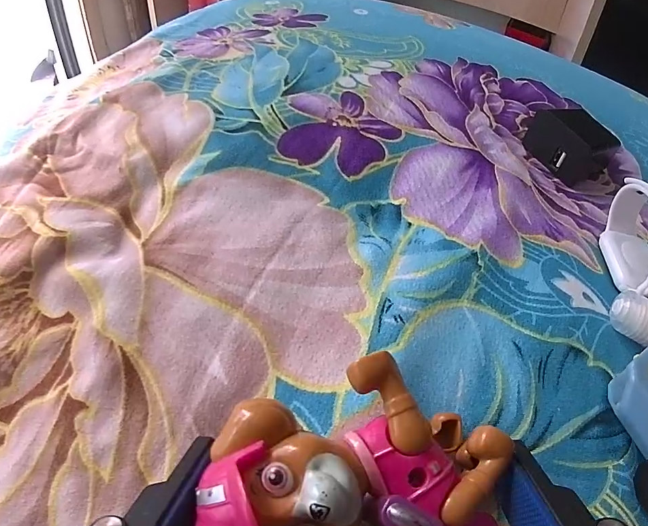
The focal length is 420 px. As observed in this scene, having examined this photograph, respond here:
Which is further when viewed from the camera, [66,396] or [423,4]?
[423,4]

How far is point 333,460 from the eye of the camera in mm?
81

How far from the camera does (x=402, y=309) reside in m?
0.140

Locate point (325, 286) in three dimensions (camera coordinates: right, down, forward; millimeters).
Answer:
(0, 8, 147)

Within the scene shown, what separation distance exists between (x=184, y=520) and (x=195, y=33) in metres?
0.349

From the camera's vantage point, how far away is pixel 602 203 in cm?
19.7

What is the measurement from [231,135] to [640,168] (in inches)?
10.28

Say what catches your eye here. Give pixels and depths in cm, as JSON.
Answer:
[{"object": "brown toy dog", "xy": [320, 483], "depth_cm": 7.6}, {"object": "flowered bedspread", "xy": [109, 272], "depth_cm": 14.9}]

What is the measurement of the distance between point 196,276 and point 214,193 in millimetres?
44

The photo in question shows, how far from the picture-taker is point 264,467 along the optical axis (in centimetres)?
8.1

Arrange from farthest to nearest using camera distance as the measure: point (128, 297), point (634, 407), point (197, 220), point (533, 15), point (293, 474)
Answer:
point (533, 15) > point (197, 220) > point (128, 297) > point (634, 407) > point (293, 474)

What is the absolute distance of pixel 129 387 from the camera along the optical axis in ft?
0.403

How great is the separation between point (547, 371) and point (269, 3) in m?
0.404

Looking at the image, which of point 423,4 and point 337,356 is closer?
point 337,356

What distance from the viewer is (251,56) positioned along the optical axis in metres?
0.270

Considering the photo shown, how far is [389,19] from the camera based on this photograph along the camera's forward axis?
0.337m

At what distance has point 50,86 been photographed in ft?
4.190

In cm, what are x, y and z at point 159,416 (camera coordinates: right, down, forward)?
(-5.3, 4.6, 11.8)
